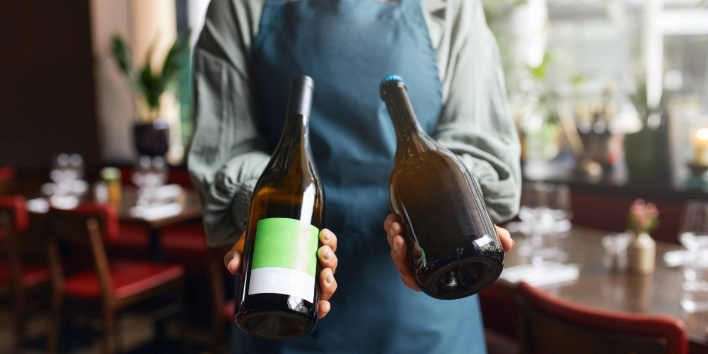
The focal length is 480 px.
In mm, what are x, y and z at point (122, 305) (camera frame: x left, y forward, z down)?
(1096, 2250, 610)

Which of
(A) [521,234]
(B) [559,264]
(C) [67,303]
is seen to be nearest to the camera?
(B) [559,264]

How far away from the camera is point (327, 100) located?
0.72m

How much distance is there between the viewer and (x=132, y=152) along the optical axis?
4.30 m

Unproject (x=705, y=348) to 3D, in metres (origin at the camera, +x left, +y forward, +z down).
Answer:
(-0.69, 0.93, 0.34)

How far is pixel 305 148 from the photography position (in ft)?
2.16

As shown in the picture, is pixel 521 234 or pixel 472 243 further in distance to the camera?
pixel 521 234

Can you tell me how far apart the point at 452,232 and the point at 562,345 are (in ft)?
2.07

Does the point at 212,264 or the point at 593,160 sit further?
the point at 593,160

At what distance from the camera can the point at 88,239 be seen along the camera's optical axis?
2104 mm

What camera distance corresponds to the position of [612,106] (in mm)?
2365

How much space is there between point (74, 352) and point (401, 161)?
2805 millimetres

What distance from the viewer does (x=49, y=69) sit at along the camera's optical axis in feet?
13.9

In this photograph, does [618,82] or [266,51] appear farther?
[618,82]

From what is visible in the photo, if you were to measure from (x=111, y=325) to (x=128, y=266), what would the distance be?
0.41 metres

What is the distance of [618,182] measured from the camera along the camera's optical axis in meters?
2.13

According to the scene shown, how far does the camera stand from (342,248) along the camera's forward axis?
0.72m

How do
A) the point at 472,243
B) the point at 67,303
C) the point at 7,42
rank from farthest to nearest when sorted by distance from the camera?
the point at 7,42
the point at 67,303
the point at 472,243

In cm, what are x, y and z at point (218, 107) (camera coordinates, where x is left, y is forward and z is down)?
(21, 74, -11)

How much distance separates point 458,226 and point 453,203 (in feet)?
0.09

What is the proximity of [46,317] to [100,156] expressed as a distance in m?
1.61

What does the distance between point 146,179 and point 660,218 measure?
2.51m

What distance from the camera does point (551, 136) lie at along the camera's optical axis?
2.85 metres
